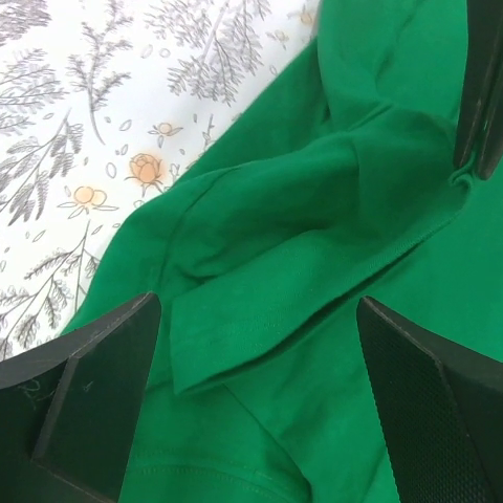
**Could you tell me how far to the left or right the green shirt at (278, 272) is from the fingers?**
It's 0.4 in right.

